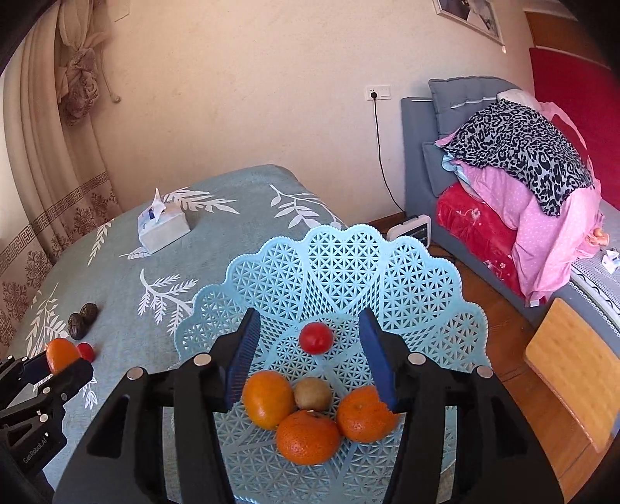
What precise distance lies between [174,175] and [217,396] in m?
1.246

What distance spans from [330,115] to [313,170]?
32.8 centimetres

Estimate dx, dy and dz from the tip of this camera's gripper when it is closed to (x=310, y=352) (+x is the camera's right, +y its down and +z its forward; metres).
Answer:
(0.001, 0.038, 0.041)

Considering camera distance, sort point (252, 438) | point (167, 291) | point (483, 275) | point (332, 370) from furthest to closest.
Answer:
point (483, 275) > point (167, 291) > point (332, 370) > point (252, 438)

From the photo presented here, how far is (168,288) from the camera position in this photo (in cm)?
28.5

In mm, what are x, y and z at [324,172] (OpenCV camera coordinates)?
(98, -463, 1291)

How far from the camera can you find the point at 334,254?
215 mm

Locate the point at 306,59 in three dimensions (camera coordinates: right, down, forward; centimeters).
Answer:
(-0.3, -99.9, 92.0)

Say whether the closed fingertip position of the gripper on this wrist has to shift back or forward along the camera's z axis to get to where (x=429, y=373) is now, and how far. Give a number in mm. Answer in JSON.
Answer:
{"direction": "back", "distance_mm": 64}

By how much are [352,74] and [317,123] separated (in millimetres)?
371

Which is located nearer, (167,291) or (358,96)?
(167,291)

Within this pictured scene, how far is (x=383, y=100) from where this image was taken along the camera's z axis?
1.151 metres

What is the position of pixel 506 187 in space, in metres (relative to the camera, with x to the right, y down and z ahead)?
(0.908, -0.305, 0.770)

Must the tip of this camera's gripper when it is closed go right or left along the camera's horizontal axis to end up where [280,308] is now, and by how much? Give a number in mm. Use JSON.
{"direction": "left", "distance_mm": 26}

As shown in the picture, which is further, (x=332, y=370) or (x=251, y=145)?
(x=251, y=145)

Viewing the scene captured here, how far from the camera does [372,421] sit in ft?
0.346

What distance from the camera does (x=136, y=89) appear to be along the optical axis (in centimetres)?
72.3

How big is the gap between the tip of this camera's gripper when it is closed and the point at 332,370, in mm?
67

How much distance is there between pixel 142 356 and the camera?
0.201m

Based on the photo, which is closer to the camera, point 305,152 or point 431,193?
point 305,152

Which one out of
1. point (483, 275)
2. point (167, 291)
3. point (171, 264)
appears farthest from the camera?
point (483, 275)

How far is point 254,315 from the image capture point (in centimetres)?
11.4

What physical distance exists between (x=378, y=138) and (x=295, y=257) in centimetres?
134.4

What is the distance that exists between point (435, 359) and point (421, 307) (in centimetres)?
4.3

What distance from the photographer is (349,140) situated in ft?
4.055

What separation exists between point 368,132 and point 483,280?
108.2cm

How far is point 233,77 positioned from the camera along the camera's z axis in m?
0.877
